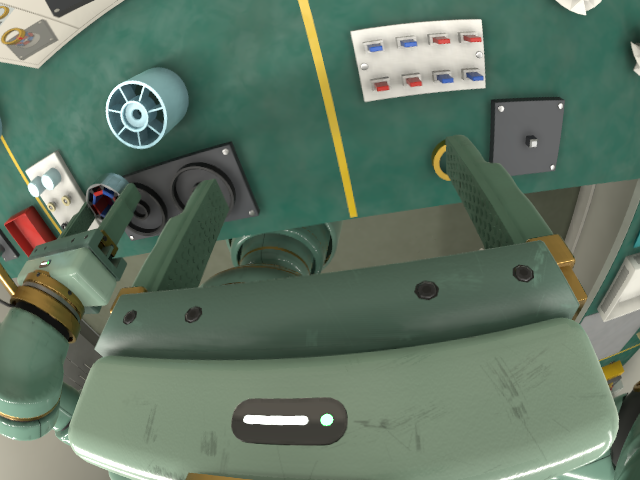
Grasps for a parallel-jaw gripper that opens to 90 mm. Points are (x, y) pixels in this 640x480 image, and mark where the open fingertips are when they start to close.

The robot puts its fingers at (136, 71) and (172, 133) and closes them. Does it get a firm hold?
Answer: Yes

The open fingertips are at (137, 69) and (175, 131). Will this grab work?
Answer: Yes

